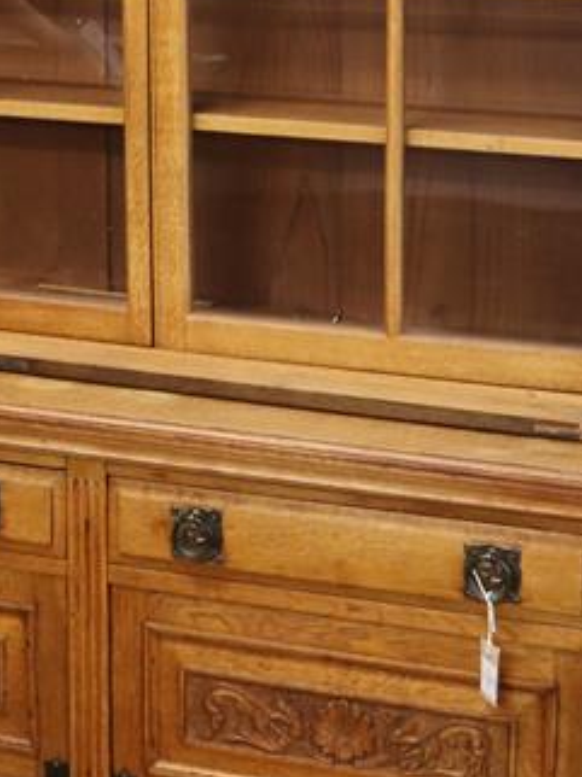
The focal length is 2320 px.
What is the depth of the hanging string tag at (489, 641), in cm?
239.1
